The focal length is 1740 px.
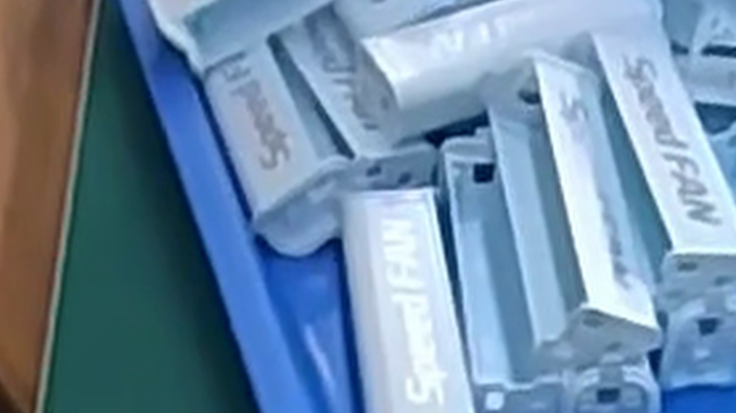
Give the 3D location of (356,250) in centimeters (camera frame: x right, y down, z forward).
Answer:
(-0.4, 1.4, 54.2)

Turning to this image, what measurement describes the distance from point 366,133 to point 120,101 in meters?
0.12

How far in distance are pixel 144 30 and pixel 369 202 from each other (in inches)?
3.91

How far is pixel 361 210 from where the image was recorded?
0.55 metres

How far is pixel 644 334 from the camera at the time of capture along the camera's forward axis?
1.598 ft

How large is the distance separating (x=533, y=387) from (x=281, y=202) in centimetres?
10.7

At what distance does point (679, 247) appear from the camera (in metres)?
0.50

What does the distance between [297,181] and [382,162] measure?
30 millimetres

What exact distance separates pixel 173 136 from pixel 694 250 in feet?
0.57

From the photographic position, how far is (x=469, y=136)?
1.825ft

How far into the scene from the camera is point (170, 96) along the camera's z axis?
0.57 m

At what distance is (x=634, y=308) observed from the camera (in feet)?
1.60

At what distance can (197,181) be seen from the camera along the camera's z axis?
556 millimetres

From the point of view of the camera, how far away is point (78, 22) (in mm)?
652

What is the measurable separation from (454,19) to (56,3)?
0.15 meters

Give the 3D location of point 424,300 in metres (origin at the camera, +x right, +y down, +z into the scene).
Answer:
(0.017, 0.028, 0.519)

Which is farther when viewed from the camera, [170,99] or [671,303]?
[170,99]

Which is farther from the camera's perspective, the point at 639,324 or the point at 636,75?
the point at 636,75

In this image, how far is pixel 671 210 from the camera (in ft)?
1.66

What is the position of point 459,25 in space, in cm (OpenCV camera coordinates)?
(3.0, -6.0, 57.0)
